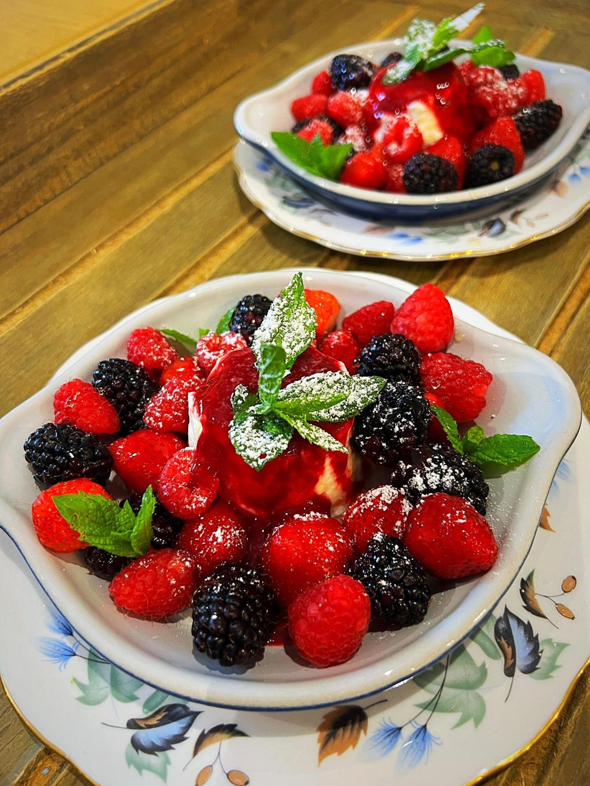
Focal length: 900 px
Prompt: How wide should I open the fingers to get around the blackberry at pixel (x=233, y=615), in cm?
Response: 2.2 cm, roughly.

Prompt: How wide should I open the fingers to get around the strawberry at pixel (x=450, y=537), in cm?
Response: 2.6 cm, roughly.

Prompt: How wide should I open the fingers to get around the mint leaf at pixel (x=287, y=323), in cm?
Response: 1.6 cm, roughly.

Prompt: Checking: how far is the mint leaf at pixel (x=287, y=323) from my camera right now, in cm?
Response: It's about 27.1 cm away.

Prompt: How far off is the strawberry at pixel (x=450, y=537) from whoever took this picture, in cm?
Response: Approximately 24.1 cm.

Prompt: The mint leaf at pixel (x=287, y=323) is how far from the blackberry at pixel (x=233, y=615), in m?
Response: Roughly 0.089 m in a straight line.

